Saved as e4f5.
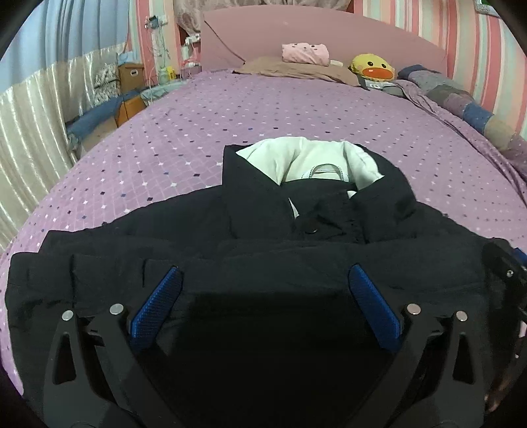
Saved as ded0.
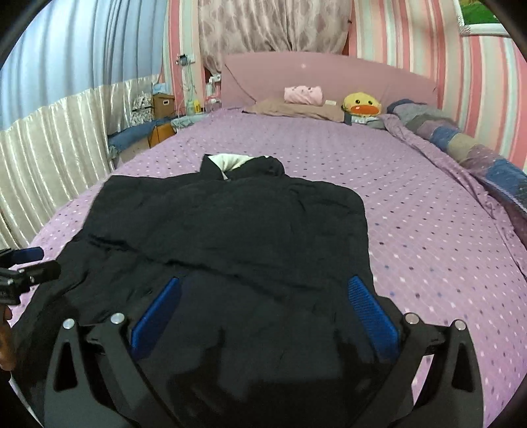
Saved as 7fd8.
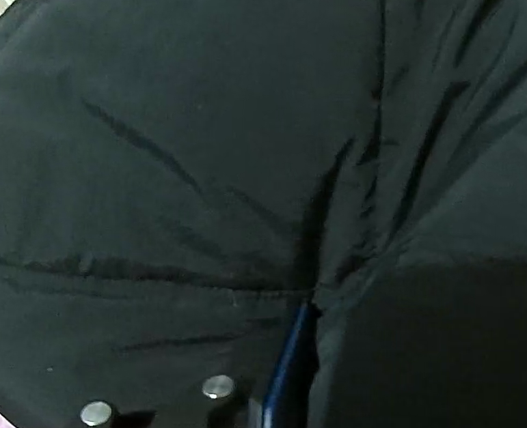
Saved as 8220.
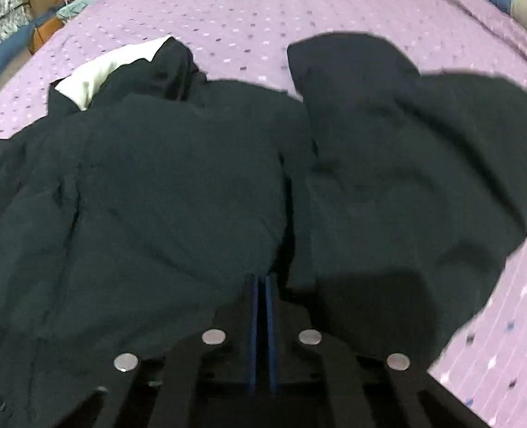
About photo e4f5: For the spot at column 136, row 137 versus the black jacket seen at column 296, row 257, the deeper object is the spot at column 136, row 137.
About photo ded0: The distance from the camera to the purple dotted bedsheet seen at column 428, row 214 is 367 millimetres.
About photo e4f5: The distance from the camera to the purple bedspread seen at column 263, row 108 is 470 millimetres.
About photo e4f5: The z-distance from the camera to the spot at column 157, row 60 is 1193 millimetres.
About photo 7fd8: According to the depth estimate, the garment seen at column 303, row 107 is 138 millimetres from the camera.
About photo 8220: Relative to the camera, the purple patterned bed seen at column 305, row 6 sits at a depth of 451 millimetres.
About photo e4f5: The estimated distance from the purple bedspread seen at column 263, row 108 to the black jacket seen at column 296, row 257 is 453 millimetres.
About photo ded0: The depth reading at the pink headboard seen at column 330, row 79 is 1267 millimetres.
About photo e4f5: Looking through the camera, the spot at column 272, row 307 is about 98 millimetres away.
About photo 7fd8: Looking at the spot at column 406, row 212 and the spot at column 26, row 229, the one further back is the spot at column 26, row 229.
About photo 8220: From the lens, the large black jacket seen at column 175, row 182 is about 149 millimetres away.
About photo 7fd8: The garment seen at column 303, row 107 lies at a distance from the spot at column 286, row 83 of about 12 millimetres.
